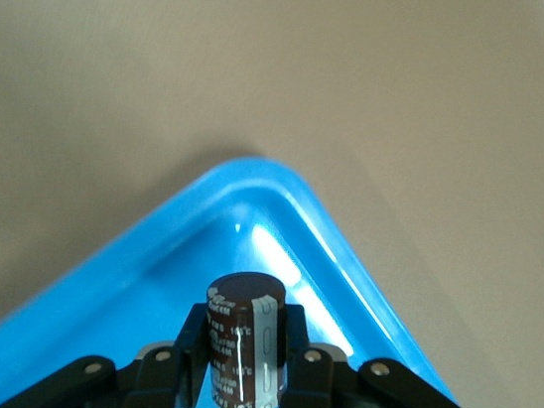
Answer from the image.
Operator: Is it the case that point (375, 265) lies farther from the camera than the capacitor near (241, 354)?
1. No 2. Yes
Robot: 2. Yes
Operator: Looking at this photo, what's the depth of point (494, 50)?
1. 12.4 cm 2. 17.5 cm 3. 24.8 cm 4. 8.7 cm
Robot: 3. 24.8 cm
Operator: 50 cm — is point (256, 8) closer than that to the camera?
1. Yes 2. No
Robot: 1. Yes
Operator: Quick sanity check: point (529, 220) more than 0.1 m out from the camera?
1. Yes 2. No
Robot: 1. Yes
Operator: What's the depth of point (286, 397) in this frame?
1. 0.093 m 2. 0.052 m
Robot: 1. 0.093 m
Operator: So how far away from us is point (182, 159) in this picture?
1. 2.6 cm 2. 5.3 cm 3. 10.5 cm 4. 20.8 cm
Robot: 4. 20.8 cm
